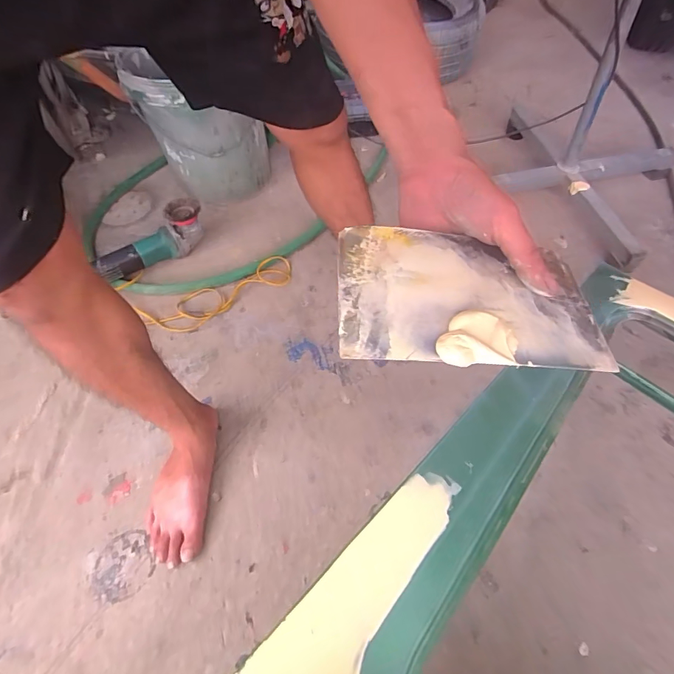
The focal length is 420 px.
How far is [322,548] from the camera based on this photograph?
70.1 cm

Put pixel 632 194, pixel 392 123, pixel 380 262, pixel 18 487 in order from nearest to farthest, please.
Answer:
pixel 380 262
pixel 392 123
pixel 18 487
pixel 632 194

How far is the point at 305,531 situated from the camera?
2.350 ft

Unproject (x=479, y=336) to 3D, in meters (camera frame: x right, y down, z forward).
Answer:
(0.085, -0.001, 0.237)

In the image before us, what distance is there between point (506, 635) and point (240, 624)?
1.262 ft

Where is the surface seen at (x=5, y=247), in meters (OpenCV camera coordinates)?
(-0.301, -0.086, 0.417)

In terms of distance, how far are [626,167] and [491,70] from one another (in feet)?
2.396

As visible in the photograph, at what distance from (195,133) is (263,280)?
386 mm

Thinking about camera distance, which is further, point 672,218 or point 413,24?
point 672,218

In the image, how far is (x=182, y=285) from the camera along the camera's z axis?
3.359 feet

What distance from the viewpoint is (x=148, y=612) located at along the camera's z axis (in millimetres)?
687

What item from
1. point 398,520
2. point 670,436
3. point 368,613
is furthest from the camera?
point 670,436

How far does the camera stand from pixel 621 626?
60.6 cm

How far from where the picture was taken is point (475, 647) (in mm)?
614

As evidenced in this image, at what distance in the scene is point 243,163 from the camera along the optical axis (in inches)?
42.65

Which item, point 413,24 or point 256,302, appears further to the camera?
point 256,302

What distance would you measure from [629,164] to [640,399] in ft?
2.399

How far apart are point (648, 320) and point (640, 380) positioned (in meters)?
0.140

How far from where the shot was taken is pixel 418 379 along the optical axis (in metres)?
0.836

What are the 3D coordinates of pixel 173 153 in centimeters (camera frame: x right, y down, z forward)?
(-40.3, -46.8, 106.6)

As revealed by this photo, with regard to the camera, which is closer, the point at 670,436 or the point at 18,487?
the point at 670,436

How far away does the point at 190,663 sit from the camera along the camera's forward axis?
0.650m

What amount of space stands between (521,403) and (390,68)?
43.2 centimetres
